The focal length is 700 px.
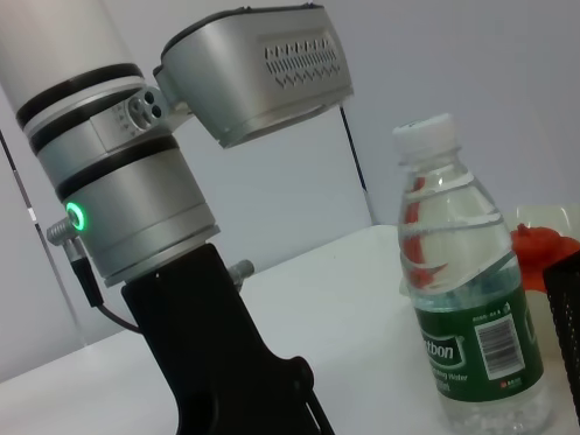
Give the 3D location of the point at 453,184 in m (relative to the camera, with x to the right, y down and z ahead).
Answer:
(0.084, -0.017, 0.364)

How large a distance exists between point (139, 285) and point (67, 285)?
0.586 metres

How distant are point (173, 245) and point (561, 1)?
44.2 centimetres

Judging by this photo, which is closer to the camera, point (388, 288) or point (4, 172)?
point (388, 288)

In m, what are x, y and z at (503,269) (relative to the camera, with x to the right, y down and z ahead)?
(0.110, 0.027, 0.365)

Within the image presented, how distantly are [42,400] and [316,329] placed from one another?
0.276 metres

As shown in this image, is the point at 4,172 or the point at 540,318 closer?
the point at 540,318

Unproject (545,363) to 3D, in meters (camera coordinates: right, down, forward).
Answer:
(0.163, 0.093, 0.453)

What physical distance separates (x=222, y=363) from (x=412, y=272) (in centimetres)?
13.5

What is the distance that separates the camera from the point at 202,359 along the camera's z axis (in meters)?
0.285

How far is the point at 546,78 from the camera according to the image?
24.52 inches

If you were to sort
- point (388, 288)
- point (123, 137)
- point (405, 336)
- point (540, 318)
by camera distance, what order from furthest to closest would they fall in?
1. point (388, 288)
2. point (405, 336)
3. point (540, 318)
4. point (123, 137)

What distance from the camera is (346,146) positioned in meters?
0.935

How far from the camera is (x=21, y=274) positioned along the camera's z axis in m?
0.812

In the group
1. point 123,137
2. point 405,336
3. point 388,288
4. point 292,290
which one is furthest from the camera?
point 292,290

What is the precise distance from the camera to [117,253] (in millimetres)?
282

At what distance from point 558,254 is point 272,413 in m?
0.270

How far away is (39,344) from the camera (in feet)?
2.708

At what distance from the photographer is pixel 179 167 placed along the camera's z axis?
0.968 feet

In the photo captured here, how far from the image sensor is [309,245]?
0.932m

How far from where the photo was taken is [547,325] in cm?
43.4

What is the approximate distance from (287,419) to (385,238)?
0.588 meters

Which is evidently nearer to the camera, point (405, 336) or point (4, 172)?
point (405, 336)
